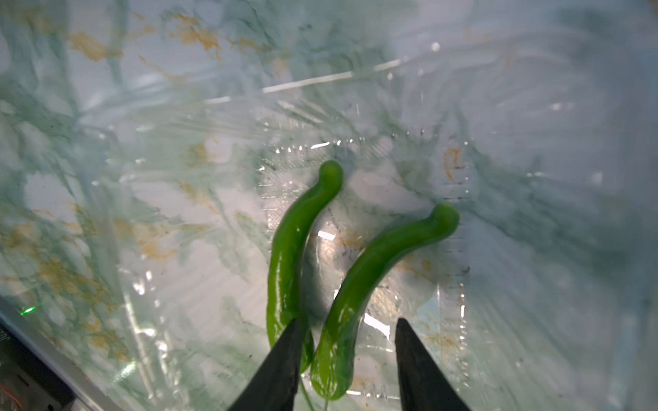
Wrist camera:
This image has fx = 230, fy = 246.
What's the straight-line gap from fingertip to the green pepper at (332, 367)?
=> My estimate: 0.8 in.
